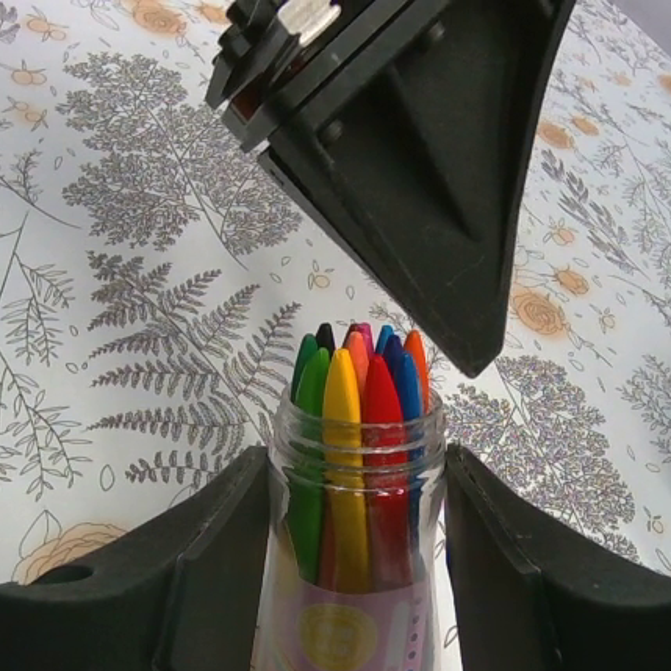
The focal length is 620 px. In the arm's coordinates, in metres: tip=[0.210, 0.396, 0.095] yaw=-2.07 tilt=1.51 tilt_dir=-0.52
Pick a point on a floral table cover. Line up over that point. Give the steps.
Floral table cover: at (93, 290)
Spot straight below the gripper: (357, 461)
Error right in the image ≈ -0.090 m
Error up in the image ≈ 0.102 m
Image right, in the arm's axes = (cos(yaw), sin(yaw)) = (cos(-2.07), sin(-2.07)) = (-0.479, -0.878)
Image up, in the arm's axes = (-sin(yaw), cos(yaw)) = (0.878, -0.479)
Move = error right × image right + error up × image up = -0.090 × (-0.479, -0.878) + 0.102 × (0.878, -0.479) = (0.133, 0.030) m
Target = tip + move = (0.210, 0.396) + (0.133, 0.030) = (0.343, 0.426) m
Distance to move = √(0.133² + 0.030²) = 0.136 m
Lined up to begin with (within 0.02 m)? 0.136 ≥ 0.02, so no
